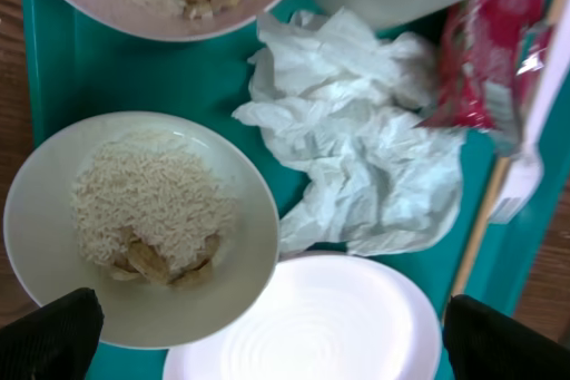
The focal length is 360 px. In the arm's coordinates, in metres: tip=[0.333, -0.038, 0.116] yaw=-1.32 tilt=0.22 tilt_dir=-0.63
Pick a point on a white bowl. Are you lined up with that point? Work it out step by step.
White bowl: at (157, 318)
Where the gripper would land: (240, 187)
Gap right in the image ≈ -0.047 m
Gap up in the image ≈ -0.072 m
Image right, in the arm's axes = (cos(yaw), sin(yaw)) = (cos(-1.32), sin(-1.32)) = (0.248, -0.969)
Image up, in the arm's axes = (-sin(yaw), cos(yaw)) = (0.969, 0.248)
Move = gap right × image right + gap up × image up = -0.047 × (0.248, -0.969) + (-0.072) × (0.969, 0.248) = (-0.081, 0.028) m
Target = tip + move = (0.333, -0.038) + (-0.081, 0.028) = (0.252, -0.010) m
Length of the move = √((-0.081)² + 0.028²) = 0.086 m
Lined up (within 0.02 m)? 0.086 ≥ 0.02, so no
